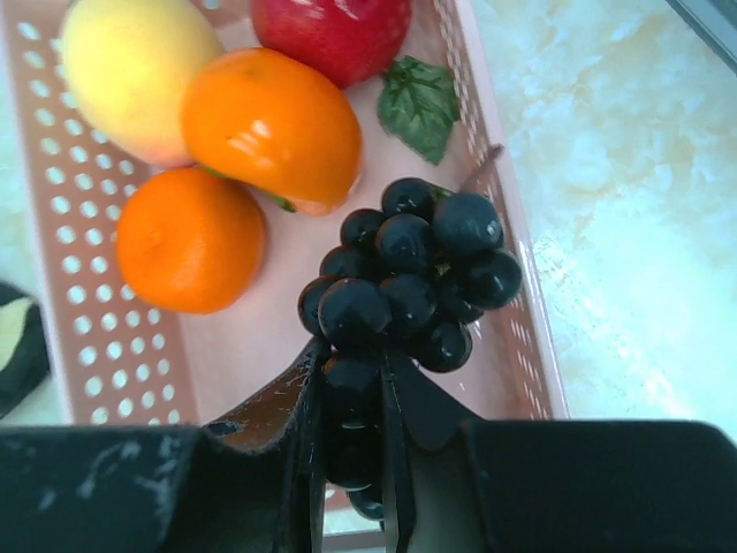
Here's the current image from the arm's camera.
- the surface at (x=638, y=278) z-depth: 22.2cm
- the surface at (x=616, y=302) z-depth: 22.4cm
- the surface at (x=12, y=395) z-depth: 28.4cm
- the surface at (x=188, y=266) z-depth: 21.6cm
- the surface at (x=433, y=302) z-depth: 13.5cm
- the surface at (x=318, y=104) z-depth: 19.4cm
